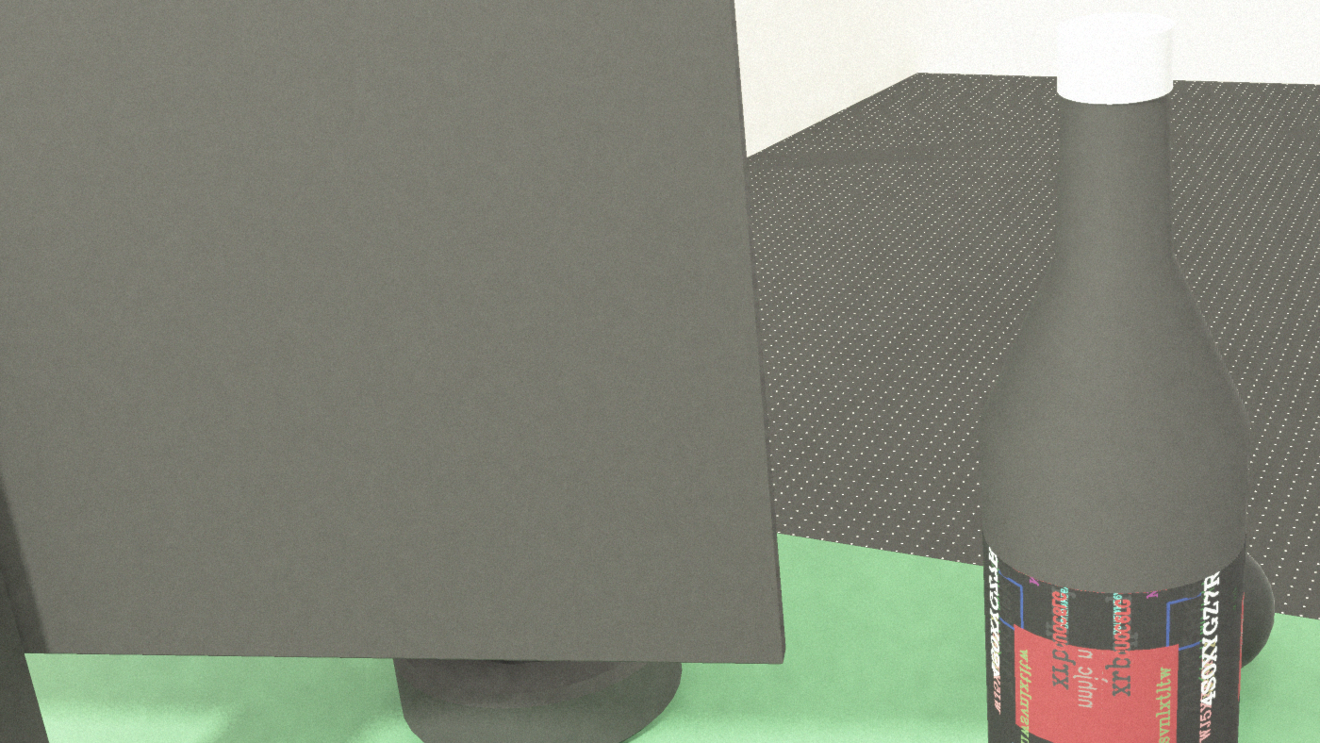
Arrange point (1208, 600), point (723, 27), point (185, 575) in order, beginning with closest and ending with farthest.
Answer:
point (723, 27)
point (1208, 600)
point (185, 575)

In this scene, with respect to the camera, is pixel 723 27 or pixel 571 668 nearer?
pixel 723 27

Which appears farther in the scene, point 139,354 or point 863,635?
point 863,635

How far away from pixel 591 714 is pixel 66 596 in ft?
0.717

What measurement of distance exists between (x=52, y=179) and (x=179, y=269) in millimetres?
43

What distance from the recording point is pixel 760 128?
471.0 cm

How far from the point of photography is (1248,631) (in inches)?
26.85

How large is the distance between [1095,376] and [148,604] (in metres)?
0.296

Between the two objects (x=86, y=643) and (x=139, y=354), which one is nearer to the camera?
(x=139, y=354)

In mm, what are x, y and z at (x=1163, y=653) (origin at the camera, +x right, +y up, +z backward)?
(143, -80, -501)

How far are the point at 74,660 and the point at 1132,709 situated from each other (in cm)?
50.4

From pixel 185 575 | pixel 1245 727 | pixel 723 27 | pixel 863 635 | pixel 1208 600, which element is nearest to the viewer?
pixel 723 27

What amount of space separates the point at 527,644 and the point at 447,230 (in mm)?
133

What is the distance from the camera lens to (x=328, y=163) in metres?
0.481

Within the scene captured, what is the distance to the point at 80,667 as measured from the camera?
0.803 metres

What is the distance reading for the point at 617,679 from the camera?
69.4cm

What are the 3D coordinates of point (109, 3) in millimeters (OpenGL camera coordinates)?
(-147, 98, -473)

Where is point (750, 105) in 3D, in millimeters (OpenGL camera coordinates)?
(237, 701, -4653)

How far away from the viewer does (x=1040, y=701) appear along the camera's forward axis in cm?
52.0

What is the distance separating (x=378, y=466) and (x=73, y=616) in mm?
122

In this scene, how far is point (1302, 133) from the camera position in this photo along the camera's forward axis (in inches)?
173.82

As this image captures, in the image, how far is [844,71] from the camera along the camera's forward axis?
4.990m

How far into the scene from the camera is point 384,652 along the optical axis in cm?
54.5
